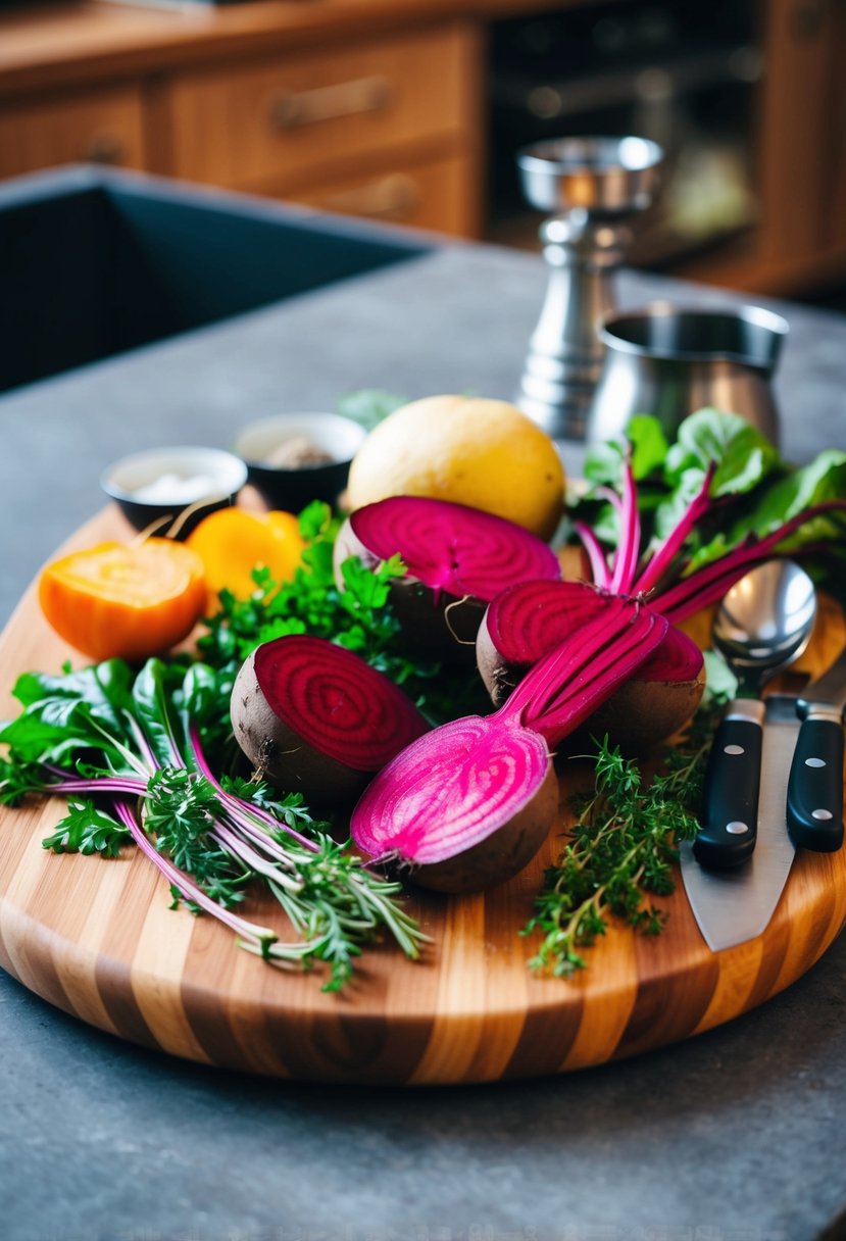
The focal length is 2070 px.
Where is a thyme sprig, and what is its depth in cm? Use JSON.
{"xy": [619, 850], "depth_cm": 73.2}
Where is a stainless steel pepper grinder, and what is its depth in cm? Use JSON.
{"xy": [579, 263], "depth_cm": 117.8}
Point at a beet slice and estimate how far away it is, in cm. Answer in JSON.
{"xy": [498, 763], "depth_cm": 73.1}
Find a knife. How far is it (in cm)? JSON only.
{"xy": [772, 855], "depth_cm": 74.4}
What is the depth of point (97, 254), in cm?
149.7
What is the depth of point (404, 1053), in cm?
68.1
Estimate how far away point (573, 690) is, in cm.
76.3
